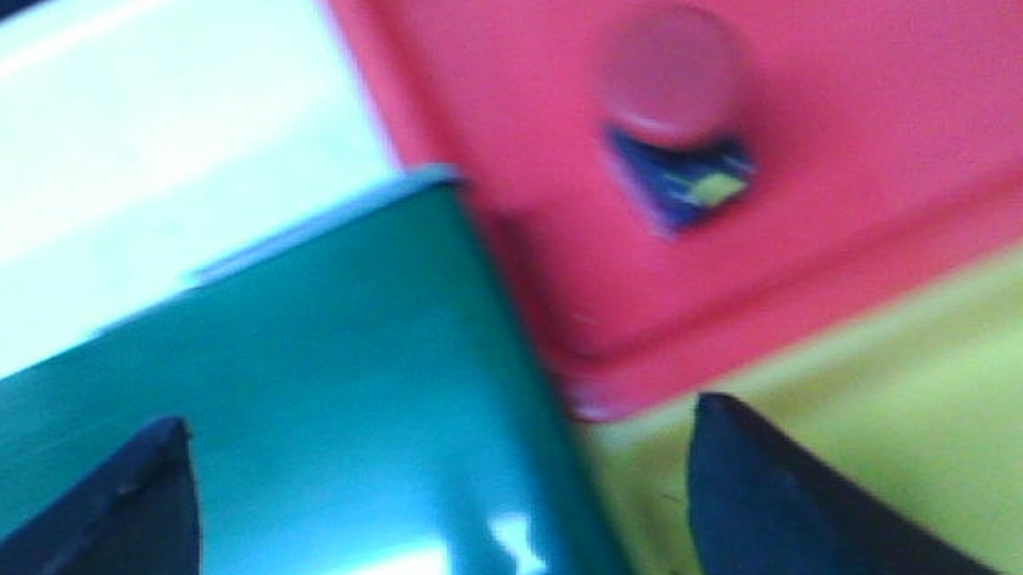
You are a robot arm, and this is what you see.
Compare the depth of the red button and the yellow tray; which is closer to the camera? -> The red button.
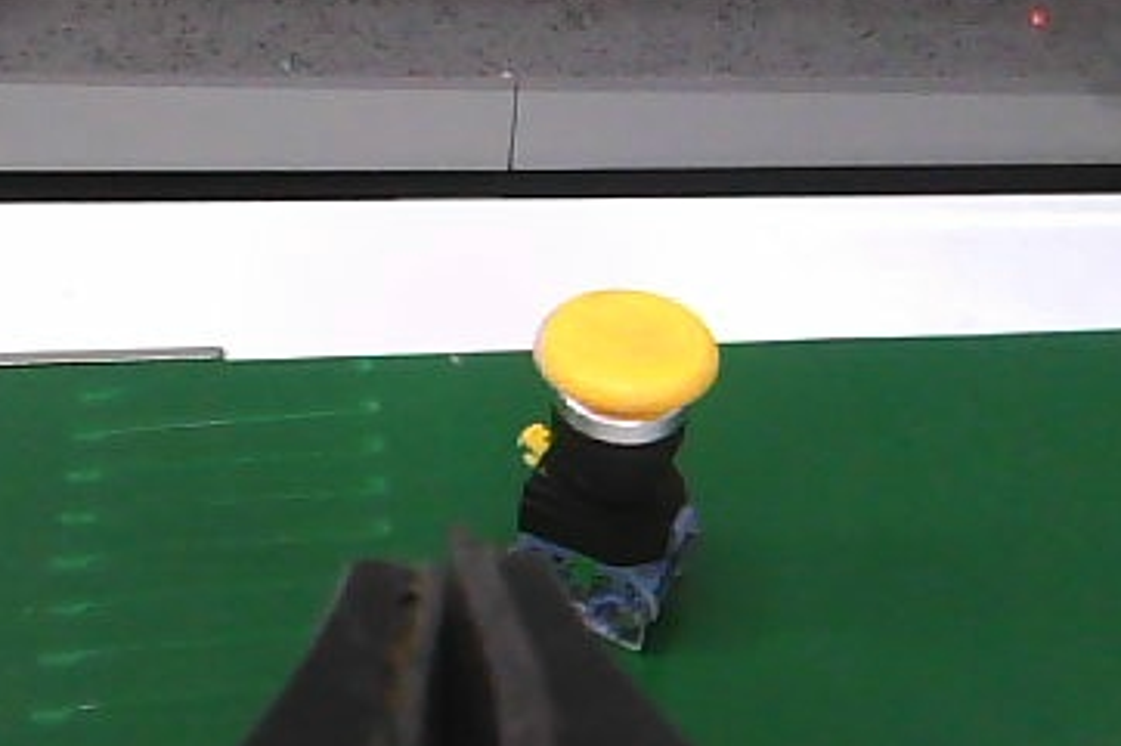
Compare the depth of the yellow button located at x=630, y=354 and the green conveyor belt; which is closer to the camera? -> The yellow button.
